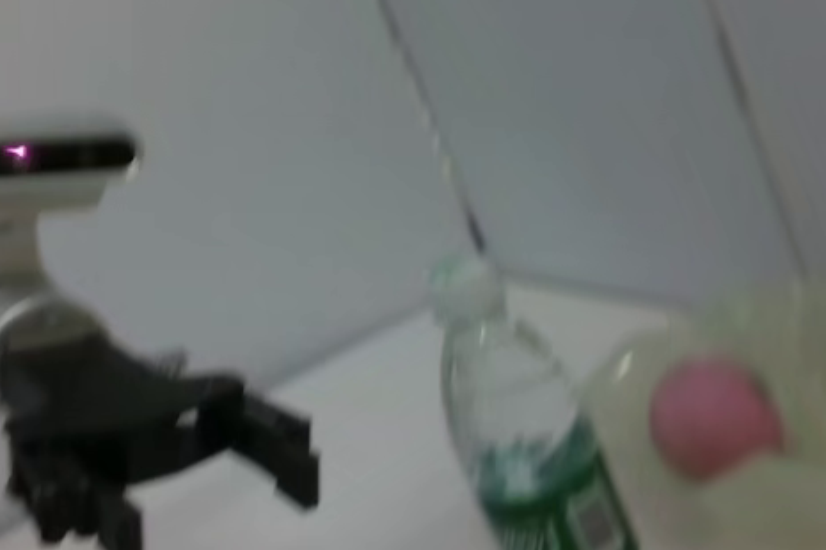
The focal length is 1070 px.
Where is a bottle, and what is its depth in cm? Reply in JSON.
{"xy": [524, 478], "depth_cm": 44.0}
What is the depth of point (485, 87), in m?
0.873
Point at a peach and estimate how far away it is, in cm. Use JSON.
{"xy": [714, 410], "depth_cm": 51.7}
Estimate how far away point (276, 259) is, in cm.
94.3
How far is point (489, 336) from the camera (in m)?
0.449
